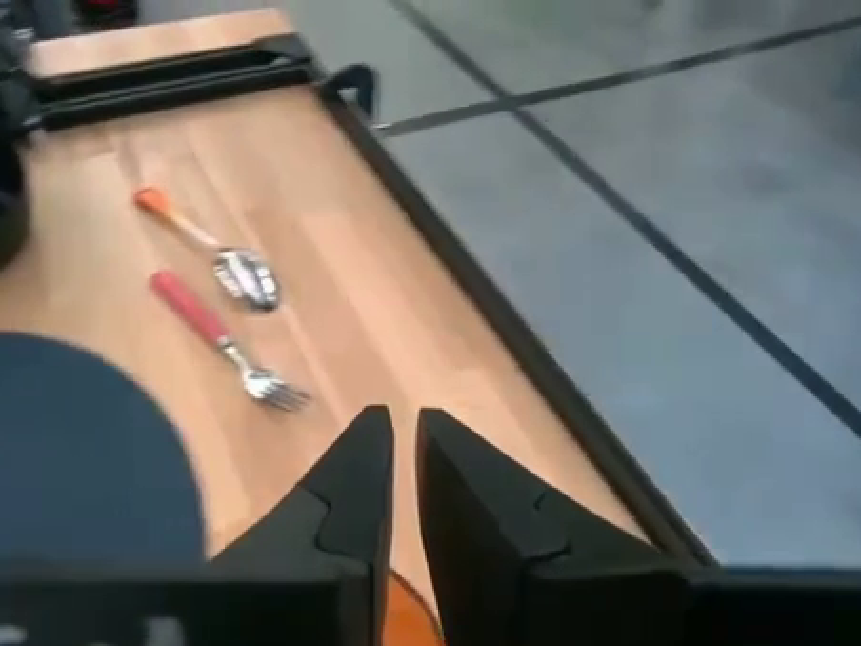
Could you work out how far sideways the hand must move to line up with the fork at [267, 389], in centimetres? 7.3 centimeters to the left
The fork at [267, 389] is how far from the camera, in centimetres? 49.1 centimeters
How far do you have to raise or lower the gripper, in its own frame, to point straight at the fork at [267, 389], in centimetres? 15.6 centimeters down
